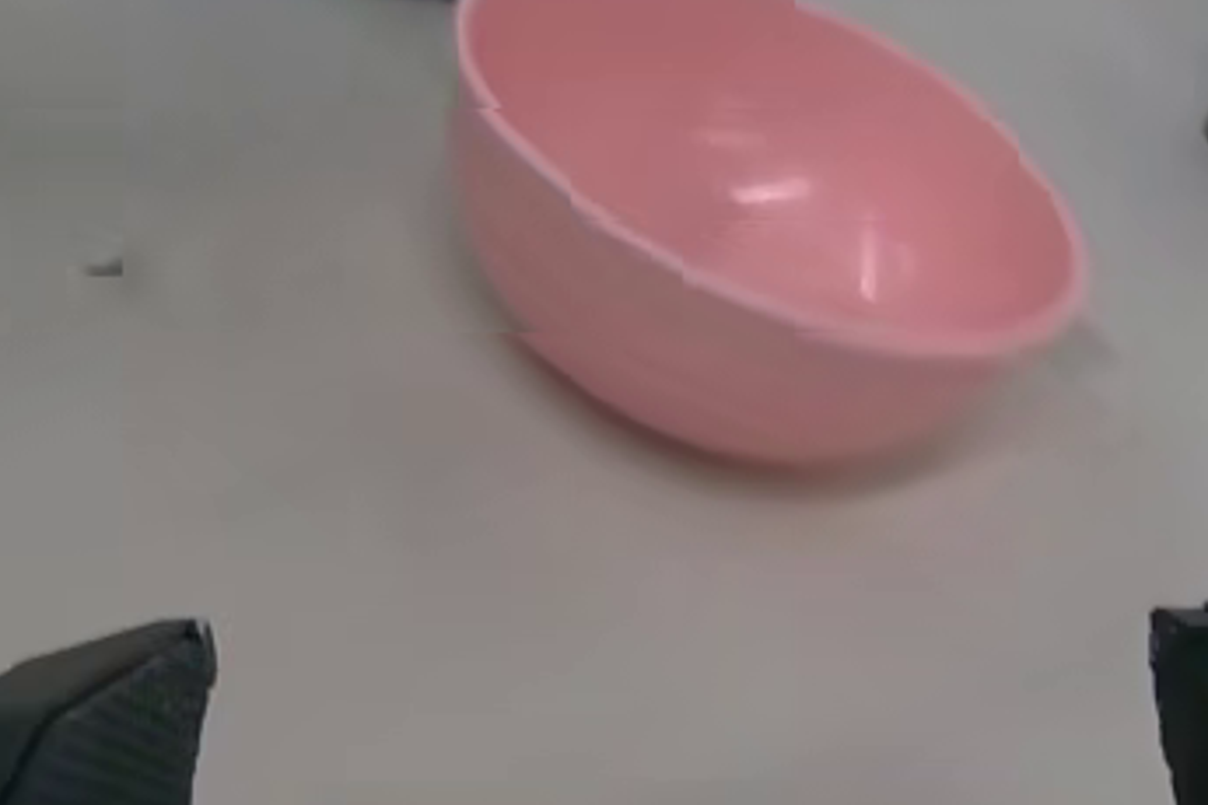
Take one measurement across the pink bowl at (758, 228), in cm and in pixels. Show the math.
Physical size: about 10.8 cm
Endpoints: (465, 76), (1008, 358)
Size in pixels = sqrt((1008 - 465)^2 + (358 - 76)^2) = 612 px
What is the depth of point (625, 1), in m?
0.309
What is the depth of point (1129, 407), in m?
0.350
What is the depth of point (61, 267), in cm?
25.3
